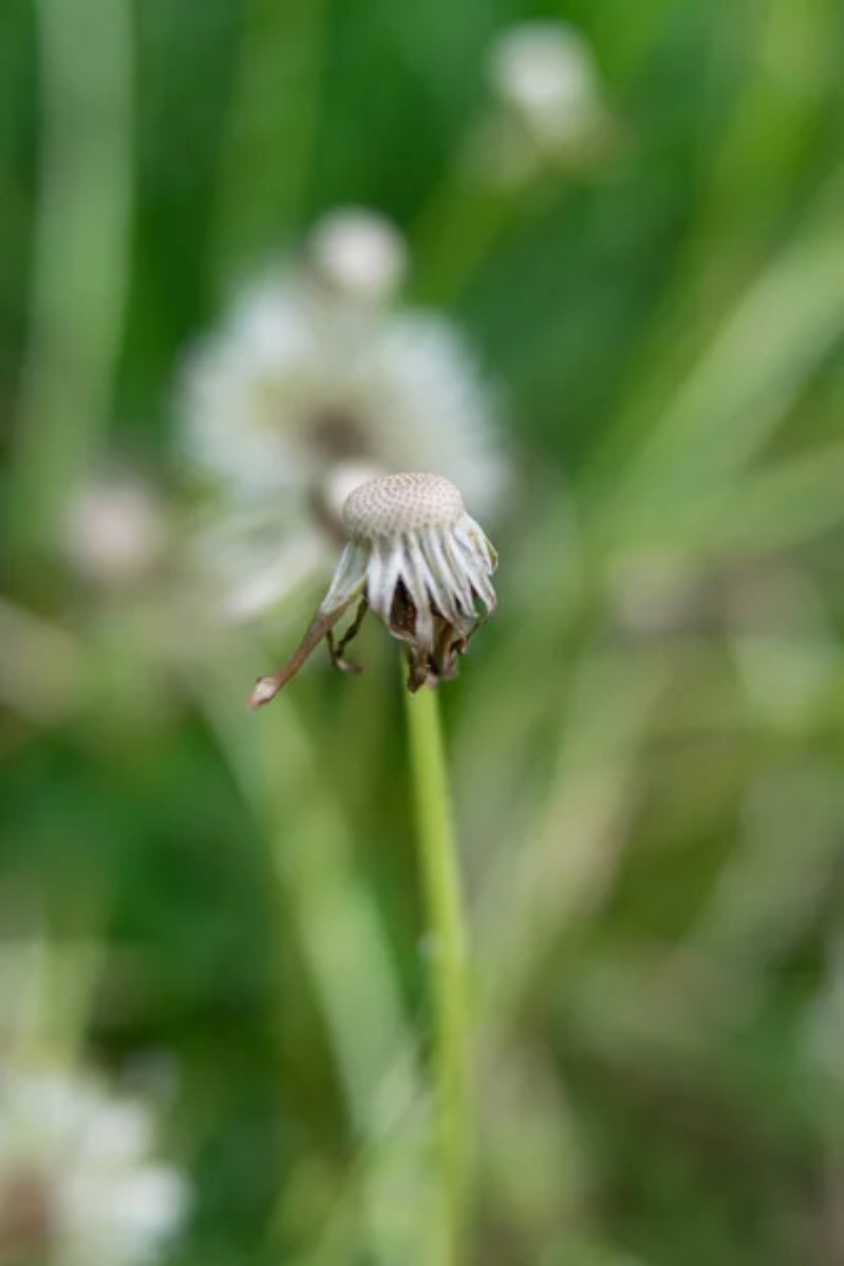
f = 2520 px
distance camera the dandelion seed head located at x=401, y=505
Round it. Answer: Roughly 7 inches.
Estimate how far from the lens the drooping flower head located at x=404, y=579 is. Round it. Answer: It's roughly 7 inches from the lens.
